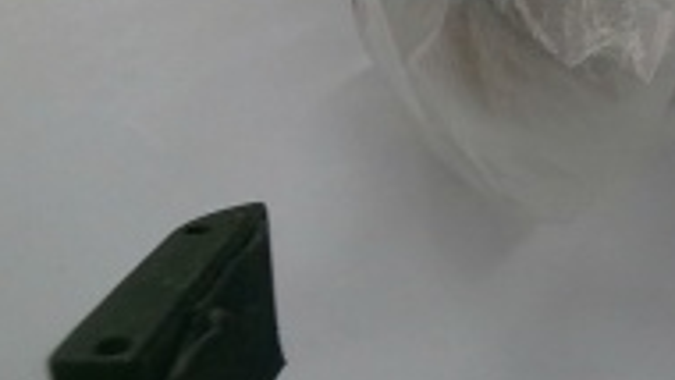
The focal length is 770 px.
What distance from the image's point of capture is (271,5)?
1.119 ft

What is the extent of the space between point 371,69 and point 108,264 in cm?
12.7

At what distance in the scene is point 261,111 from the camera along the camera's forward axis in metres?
0.278

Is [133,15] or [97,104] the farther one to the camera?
[133,15]

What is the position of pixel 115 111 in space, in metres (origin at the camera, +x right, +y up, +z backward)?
(-0.074, 0.027, -0.279)

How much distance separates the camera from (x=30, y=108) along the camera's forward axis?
0.282 m

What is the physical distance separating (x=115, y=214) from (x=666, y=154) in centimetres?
17.9

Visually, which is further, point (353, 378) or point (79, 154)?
point (79, 154)

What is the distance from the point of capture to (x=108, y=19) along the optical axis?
0.332 meters

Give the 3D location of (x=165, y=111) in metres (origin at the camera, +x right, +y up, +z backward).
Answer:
(-0.058, 0.027, -0.278)

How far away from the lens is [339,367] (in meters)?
0.191

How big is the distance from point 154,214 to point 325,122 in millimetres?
68

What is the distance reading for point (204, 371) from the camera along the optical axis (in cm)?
7.9

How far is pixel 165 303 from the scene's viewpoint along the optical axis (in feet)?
0.252

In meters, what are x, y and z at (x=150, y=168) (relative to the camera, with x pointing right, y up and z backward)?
(-0.057, 0.007, -0.254)

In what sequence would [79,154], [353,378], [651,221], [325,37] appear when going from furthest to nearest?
[325,37]
[79,154]
[651,221]
[353,378]

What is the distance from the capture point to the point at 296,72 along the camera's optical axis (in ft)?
0.979

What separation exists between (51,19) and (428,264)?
201 mm

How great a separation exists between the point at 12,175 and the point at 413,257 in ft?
0.415

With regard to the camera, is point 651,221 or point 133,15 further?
point 133,15

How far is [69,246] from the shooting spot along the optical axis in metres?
0.227

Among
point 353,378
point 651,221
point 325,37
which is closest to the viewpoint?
point 353,378

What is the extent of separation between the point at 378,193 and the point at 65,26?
160mm
